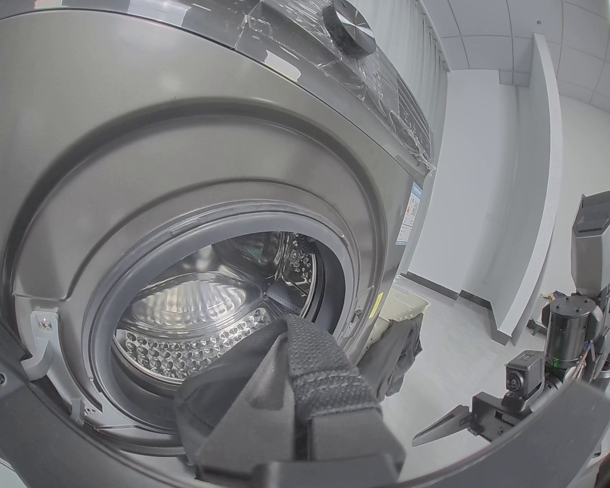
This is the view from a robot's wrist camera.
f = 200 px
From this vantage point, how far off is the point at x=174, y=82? 74 mm or so.
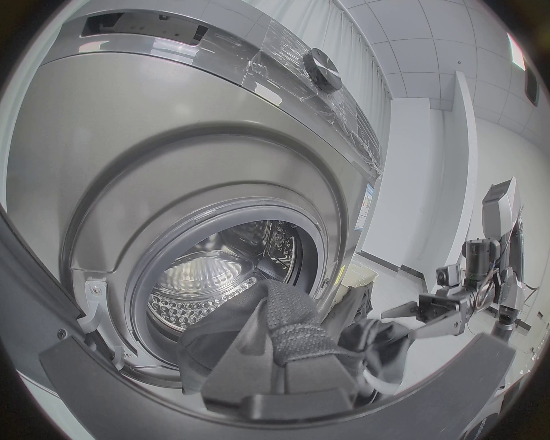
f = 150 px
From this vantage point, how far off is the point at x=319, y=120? 158 mm or so.
